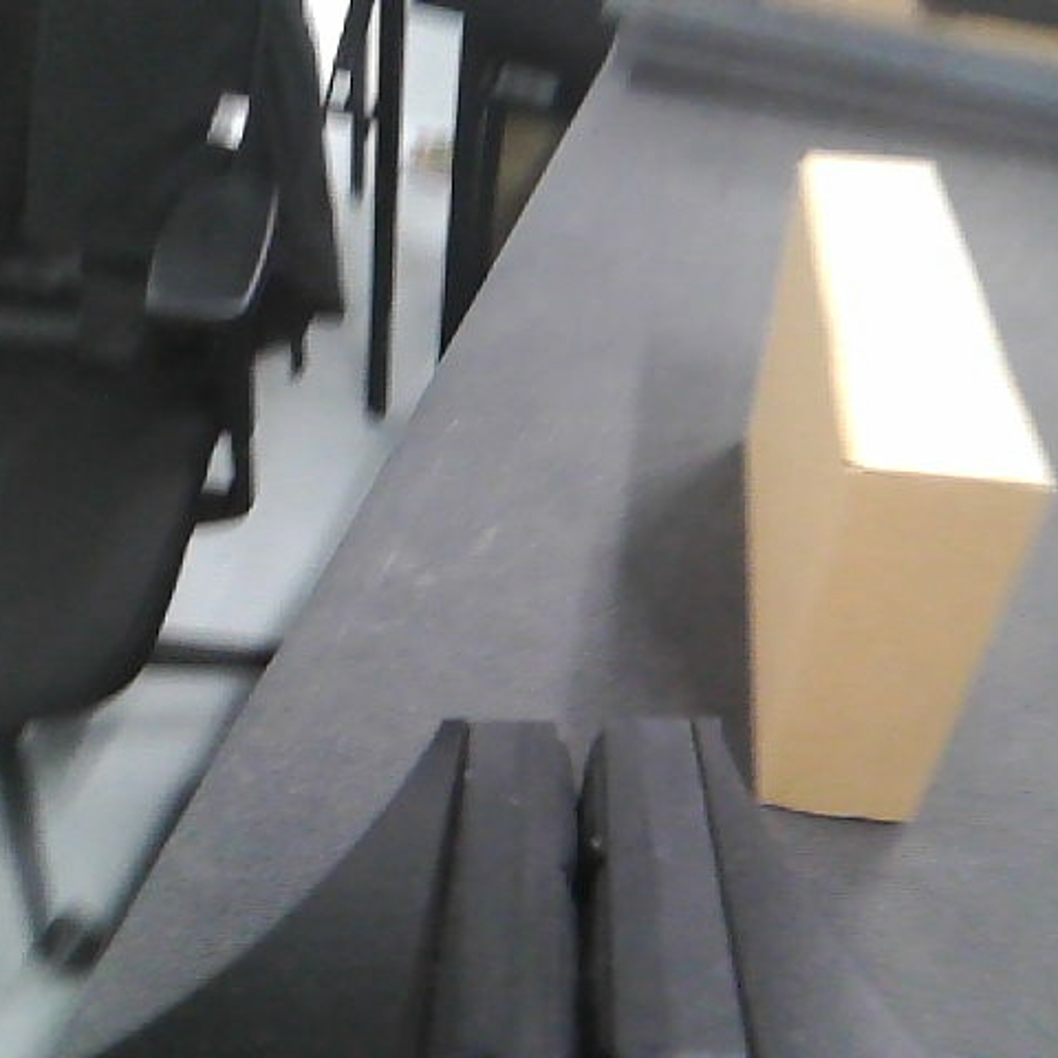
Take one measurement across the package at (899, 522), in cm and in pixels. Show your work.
Actual size ≈ 27.8 cm
Edge pixels: (899, 159), (899, 821)
Size in the image = 821 - 159 = 662 px
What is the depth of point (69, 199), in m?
0.98
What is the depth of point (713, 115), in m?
0.93
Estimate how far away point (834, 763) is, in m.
0.37
